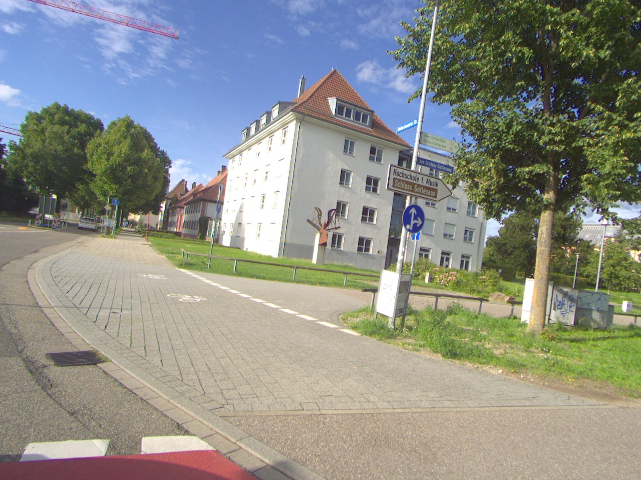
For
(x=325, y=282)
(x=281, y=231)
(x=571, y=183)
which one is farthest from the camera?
(x=281, y=231)

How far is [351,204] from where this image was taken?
35129 mm

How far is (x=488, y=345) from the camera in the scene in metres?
7.47

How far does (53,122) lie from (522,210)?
70841 mm

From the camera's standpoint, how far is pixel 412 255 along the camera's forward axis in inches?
1505

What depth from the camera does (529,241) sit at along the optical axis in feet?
214

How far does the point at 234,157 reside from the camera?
51.7 meters

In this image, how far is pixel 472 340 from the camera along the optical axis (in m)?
7.92

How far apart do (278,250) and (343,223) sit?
6.37m

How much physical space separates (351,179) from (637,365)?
29193 mm

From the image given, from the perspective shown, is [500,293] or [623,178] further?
[500,293]

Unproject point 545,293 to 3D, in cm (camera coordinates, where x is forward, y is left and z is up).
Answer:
(874, -512, -117)

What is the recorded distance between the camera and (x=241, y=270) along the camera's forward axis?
1808 cm

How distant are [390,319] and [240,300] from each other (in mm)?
3775

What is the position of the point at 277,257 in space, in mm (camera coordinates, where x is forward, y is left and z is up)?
(32423, 3437, -1340)

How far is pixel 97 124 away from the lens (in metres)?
67.6

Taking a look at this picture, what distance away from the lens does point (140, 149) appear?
39.4m

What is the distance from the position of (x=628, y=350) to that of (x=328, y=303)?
743 cm

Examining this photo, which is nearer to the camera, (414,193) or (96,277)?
(414,193)

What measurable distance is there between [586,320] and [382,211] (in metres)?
25.2

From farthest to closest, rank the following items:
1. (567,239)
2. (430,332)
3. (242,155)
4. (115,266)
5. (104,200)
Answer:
(567,239)
(242,155)
(104,200)
(115,266)
(430,332)

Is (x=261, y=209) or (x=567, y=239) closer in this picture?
(x=261, y=209)

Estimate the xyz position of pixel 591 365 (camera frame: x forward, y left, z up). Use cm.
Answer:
(664, -474, -212)
